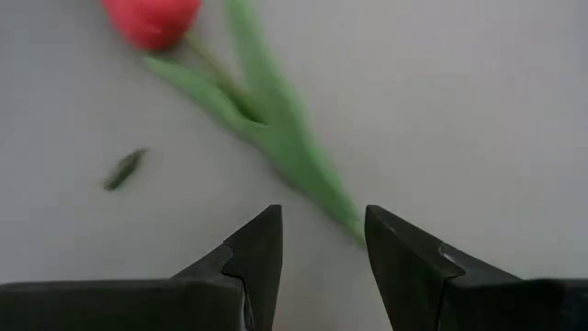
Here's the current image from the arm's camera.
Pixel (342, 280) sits 128 millimetres from the camera.
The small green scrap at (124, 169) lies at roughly 110 millimetres from the camera.
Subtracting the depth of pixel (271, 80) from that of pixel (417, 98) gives 24 millimetres.
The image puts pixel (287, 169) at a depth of 128 millimetres.
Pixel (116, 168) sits 110 millimetres from the camera.
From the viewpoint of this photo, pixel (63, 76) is 110 millimetres away.
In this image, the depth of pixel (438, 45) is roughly 170 millimetres.
